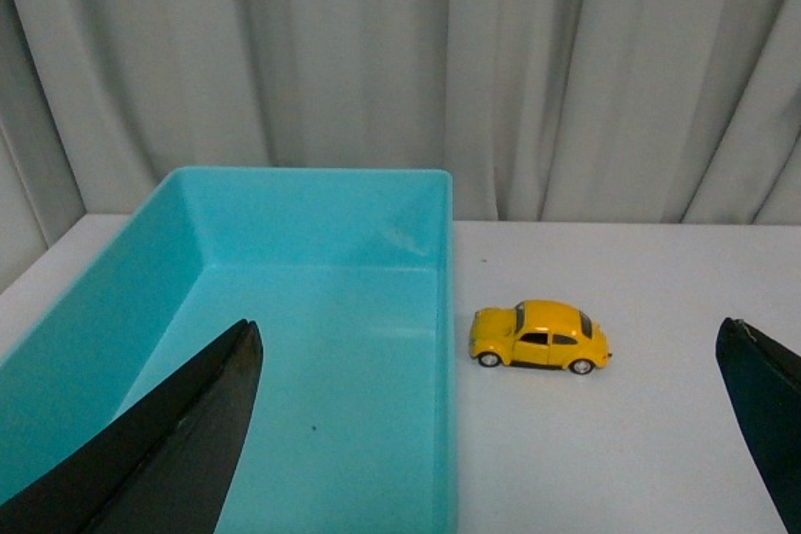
(1) Looking at a transparency of this image from its reverse side, is the toy to the right or left?
Solution: Left.
(2) Starting at the middle of the photo, does the path to the toy head towards or away from the left border?
Solution: Away from.
